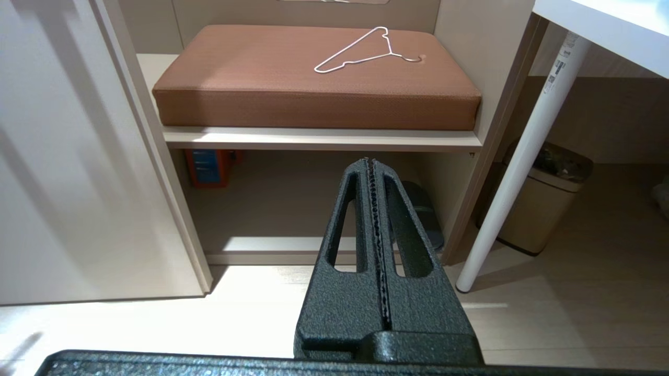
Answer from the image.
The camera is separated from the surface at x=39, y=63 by 48.7 cm.
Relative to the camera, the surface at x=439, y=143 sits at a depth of 71.6 cm.
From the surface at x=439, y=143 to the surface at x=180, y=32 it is 85.2 cm.
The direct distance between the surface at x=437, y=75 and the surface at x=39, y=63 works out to 71.6 cm.
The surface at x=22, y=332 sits 78.9 cm from the camera.
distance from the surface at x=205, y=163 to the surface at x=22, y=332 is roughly 59.8 cm
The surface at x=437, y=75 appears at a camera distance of 75.3 cm.
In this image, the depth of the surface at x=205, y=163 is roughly 105.9 cm.
